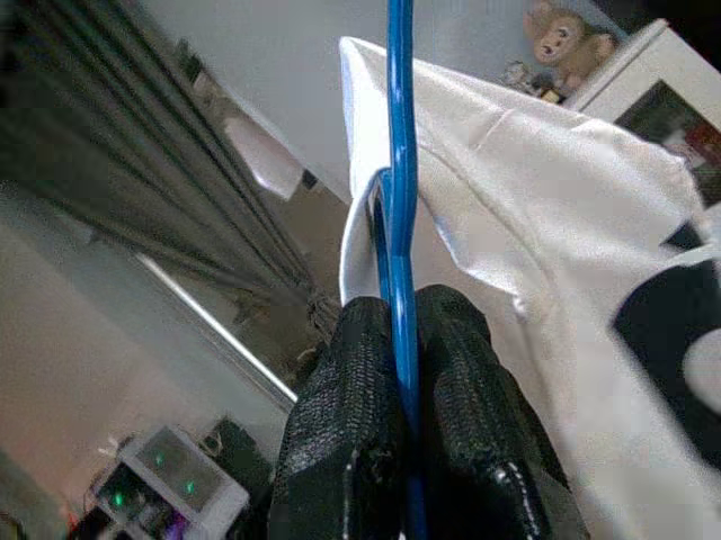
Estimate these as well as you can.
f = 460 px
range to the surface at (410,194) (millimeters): 83
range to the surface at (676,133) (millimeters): 875
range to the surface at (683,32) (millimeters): 902
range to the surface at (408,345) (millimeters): 73
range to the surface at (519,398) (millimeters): 66
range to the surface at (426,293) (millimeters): 93
